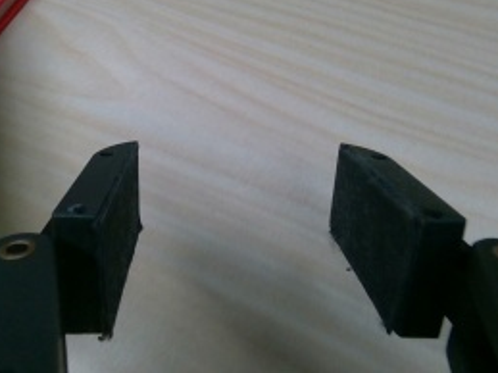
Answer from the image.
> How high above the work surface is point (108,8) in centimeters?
Its height is 0.0 cm.
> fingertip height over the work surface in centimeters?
I'd estimate 2.3 cm.
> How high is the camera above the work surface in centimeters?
It's 12.4 cm up.
